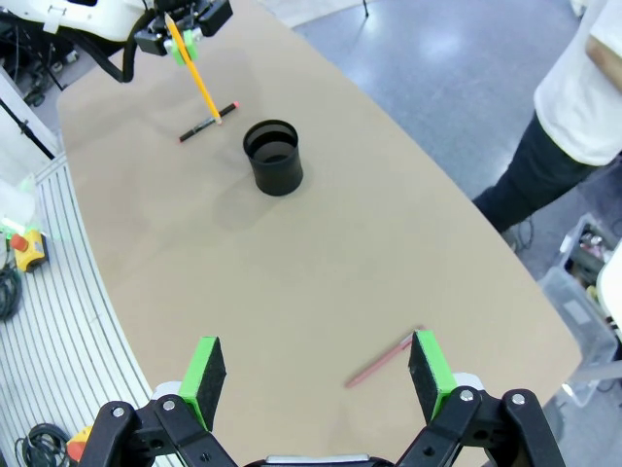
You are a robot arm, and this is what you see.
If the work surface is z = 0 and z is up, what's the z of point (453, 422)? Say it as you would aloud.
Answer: Forty-one centimetres.
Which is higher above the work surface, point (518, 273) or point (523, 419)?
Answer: Point (523, 419).
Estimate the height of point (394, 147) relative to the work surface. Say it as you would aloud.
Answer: Zero centimetres.
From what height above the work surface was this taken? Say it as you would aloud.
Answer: Fifty-one centimetres.
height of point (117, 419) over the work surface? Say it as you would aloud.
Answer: Forty-one centimetres.
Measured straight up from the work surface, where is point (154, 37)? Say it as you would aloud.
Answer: Twenty-eight centimetres.
